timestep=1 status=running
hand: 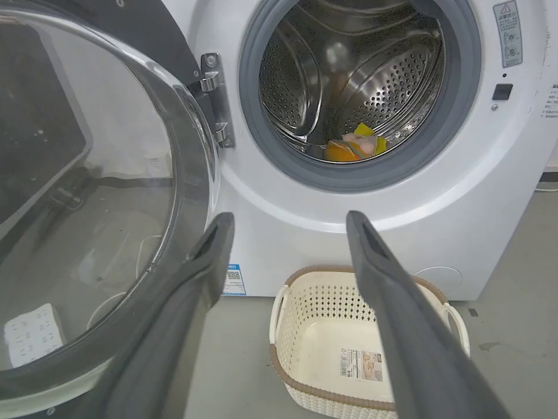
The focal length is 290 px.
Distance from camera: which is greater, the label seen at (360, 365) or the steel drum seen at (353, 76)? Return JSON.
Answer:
{"answer": "steel drum"}
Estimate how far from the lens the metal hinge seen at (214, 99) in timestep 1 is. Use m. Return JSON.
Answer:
{"answer_m": 0.417}
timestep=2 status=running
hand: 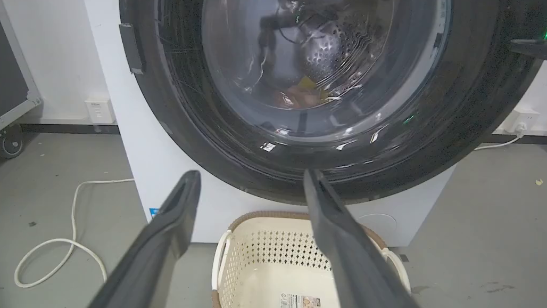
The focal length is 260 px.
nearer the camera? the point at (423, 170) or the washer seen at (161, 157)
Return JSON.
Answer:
{"answer": "point at (423, 170)"}
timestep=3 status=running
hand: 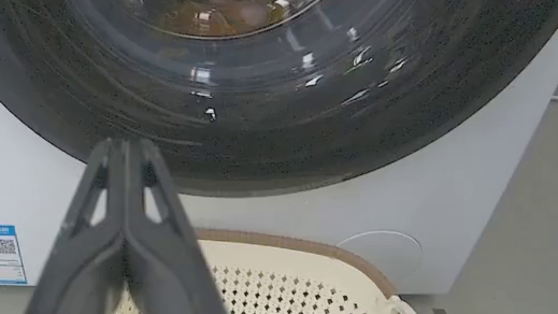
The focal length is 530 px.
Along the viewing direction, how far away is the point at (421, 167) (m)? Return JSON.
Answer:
{"answer_m": 0.591}
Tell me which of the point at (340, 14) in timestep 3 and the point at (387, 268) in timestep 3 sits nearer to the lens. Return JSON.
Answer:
{"answer": "point at (340, 14) in timestep 3"}
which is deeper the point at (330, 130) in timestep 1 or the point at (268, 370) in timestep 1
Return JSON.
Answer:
{"answer": "point at (330, 130) in timestep 1"}
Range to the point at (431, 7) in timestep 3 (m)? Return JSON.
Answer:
{"answer_m": 0.440}
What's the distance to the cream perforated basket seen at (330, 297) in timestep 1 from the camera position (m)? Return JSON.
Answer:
{"answer_m": 0.612}
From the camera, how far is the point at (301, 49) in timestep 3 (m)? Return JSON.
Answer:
{"answer_m": 0.496}
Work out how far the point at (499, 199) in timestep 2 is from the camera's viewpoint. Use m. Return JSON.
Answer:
{"answer_m": 0.843}
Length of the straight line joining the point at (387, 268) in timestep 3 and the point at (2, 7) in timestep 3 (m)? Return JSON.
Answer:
{"answer_m": 0.526}
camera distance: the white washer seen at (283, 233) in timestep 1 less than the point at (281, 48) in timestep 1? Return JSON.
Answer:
{"answer": true}
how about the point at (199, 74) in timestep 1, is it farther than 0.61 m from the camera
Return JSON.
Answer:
{"answer": false}
